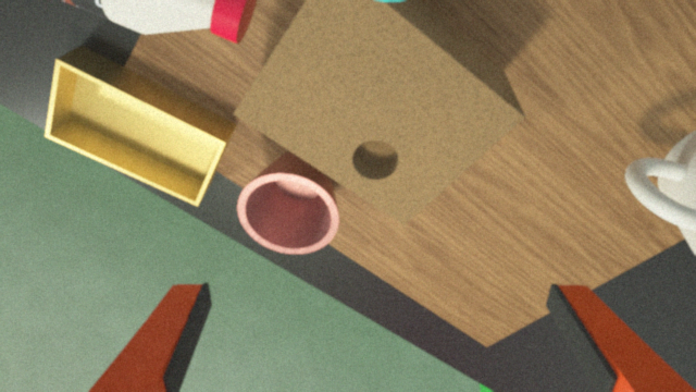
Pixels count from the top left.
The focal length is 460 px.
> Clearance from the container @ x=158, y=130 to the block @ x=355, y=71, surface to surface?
4.2 cm.
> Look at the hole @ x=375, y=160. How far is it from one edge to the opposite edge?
2.4 cm.
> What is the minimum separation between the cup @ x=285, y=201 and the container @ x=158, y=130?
2.5 cm.
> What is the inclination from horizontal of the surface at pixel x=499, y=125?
0°.
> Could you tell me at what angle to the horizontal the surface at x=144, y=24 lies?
49°.
